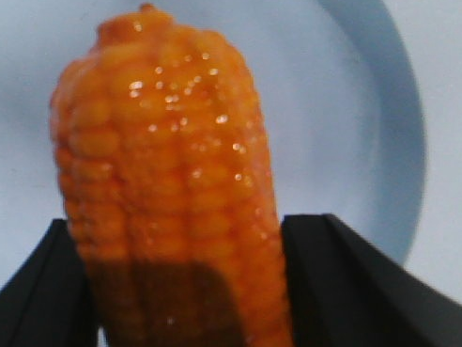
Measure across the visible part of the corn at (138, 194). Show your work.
True size ~ 4.0 cm
Edges: (65, 204), (271, 176)
Size in pixels = sqrt((271 - 65)**2 + (204 - 176)**2) = 208 px
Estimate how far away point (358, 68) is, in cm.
15.1
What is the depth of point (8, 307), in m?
0.080
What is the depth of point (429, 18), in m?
0.149
